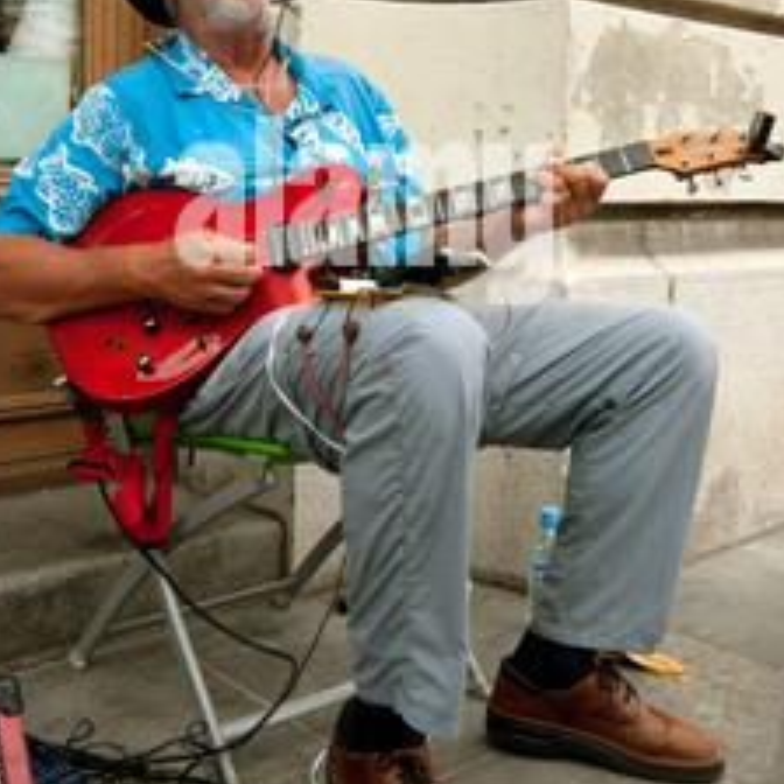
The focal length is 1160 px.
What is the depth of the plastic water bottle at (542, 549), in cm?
289.4
